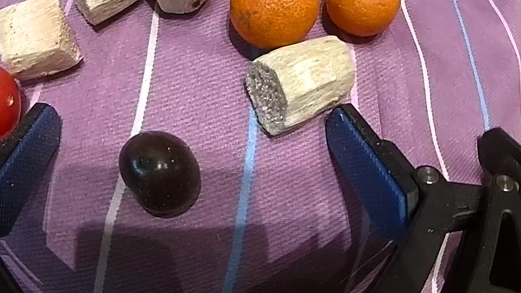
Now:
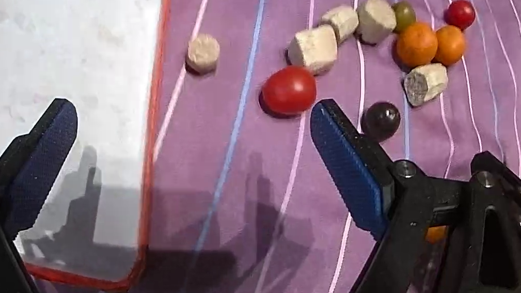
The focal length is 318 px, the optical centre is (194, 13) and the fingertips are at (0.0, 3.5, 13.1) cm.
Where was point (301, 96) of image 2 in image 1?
out of view
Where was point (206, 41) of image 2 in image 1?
out of view
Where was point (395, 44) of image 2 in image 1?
[230, 9]
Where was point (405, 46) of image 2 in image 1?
[235, 10]
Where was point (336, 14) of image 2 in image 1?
out of view
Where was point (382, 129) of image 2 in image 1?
[144, 194]
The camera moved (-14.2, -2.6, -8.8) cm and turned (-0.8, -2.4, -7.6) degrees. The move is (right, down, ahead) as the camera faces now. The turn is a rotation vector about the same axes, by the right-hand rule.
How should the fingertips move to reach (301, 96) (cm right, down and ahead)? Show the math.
Same point in image 1: out of view, so can't triangulate
Depth: about 18.0 cm
Right of the camera: about 6.5 cm
Down from the camera: about 5.0 cm
Offset = (right, down, depth) - fingertips = (6.5, 5.0, 18.0) - (0.0, 3.5, 13.1) = (6.5, 1.5, 4.9) cm
Between the fingers? no
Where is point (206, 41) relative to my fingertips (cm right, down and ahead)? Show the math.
Same point in image 1: out of view, so can't triangulate
Depth: about 20.6 cm
Right of the camera = (x - centre x) * depth / focal length = (206 - 194) * 20.6 / 318 = 0.8 cm
Down from the camera = (y - centre y) * depth / focal length = (41 - 13) * 20.6 / 318 = 1.8 cm
Offset = (right, down, depth) - fingertips = (0.8, 1.8, 20.6) - (0.0, 3.5, 13.1) = (0.8, -1.7, 7.5) cm
Between the fingers? no
